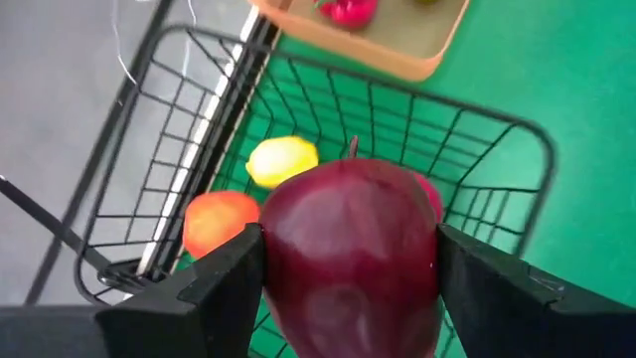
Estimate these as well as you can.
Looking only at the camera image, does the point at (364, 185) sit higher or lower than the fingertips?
higher
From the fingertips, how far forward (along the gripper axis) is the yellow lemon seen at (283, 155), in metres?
about 0.183 metres
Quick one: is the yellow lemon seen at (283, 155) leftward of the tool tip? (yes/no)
yes
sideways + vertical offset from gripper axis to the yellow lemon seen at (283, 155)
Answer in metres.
left: 0.044 metres and down: 0.021 metres
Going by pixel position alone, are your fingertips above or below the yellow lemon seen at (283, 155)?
below
